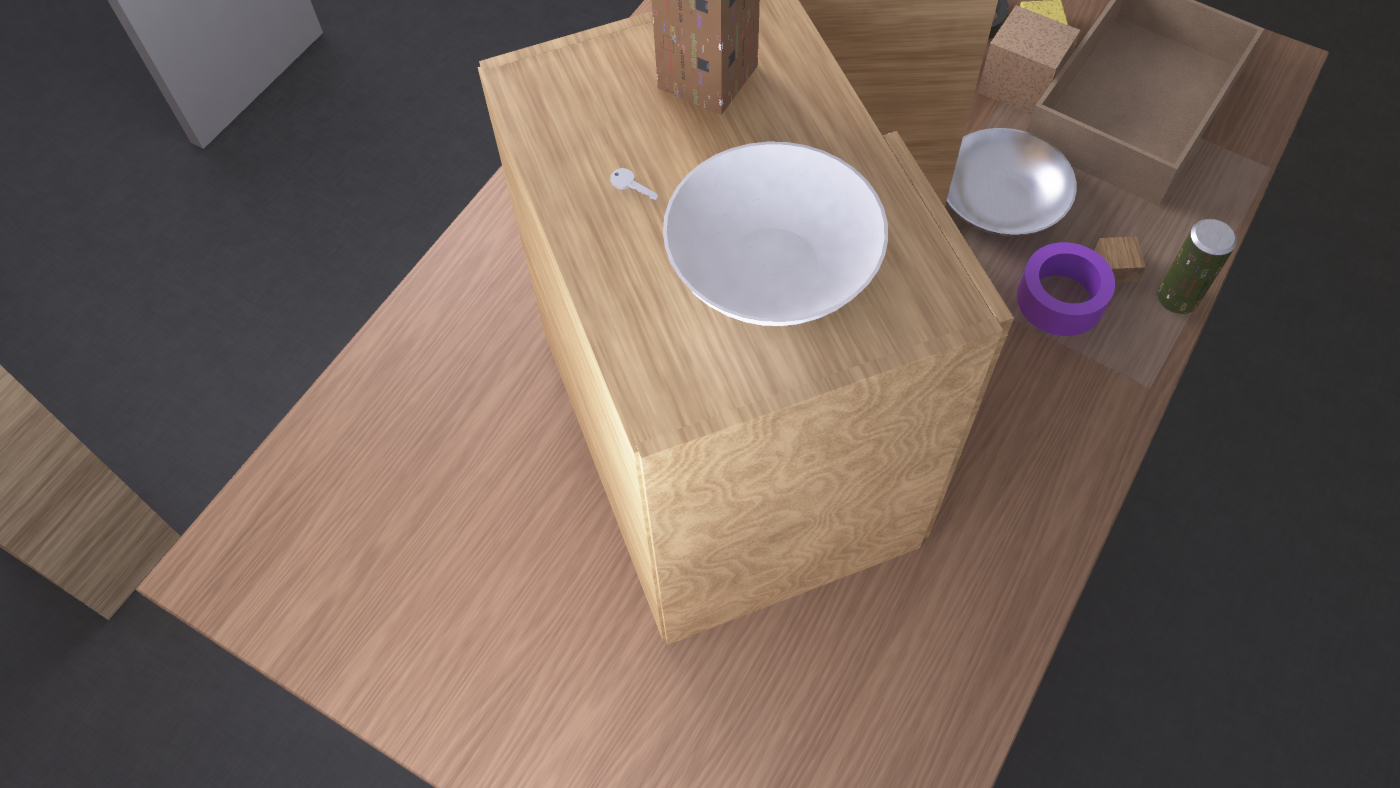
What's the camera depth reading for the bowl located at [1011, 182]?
Around 1.59 m
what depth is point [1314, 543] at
Around 2.19 m
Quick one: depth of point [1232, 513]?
Around 2.23 m
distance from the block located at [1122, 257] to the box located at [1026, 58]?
Around 0.31 m
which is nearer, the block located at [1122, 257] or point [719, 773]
Point [719, 773]
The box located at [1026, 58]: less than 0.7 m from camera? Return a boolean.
False
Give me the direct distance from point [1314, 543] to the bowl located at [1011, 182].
Around 1.10 m
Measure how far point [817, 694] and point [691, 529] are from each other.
Around 0.33 m
